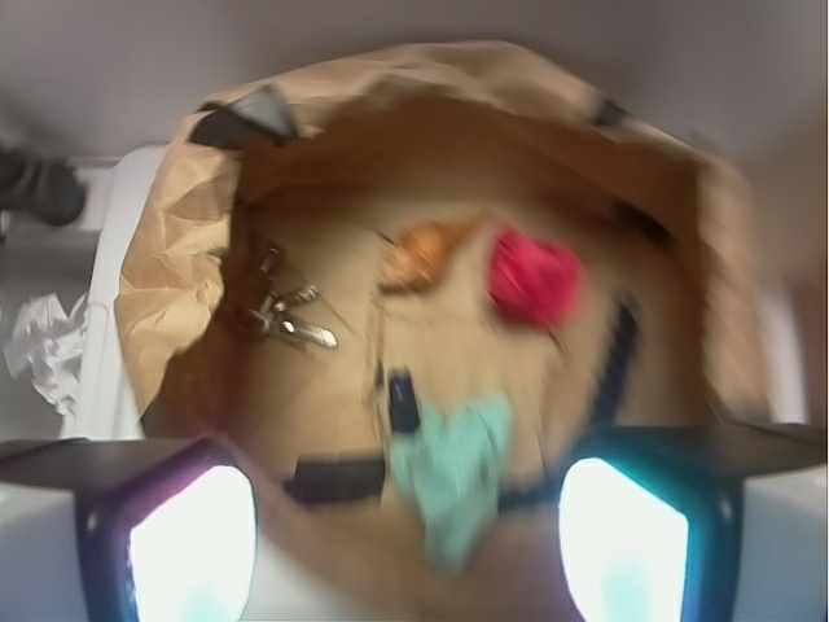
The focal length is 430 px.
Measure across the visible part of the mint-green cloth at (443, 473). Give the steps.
True span ≈ 5.6 cm
Edges: (390, 462), (499, 486)
Apparent span = √((499 − 390)² + (486 − 462)²) = 112 px
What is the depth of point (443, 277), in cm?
26.0
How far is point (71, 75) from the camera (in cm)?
21.3
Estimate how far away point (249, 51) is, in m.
0.201
